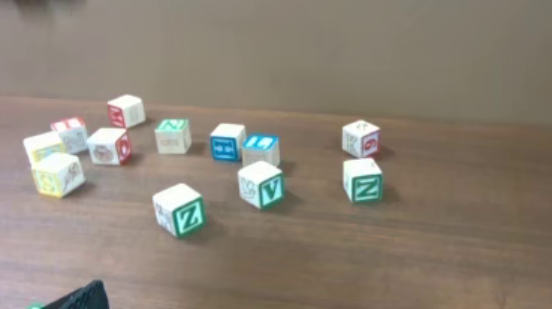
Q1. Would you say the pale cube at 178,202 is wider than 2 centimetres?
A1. yes

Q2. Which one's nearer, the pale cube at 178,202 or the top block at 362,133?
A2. the pale cube

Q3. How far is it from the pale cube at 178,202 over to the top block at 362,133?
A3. about 20.7 centimetres

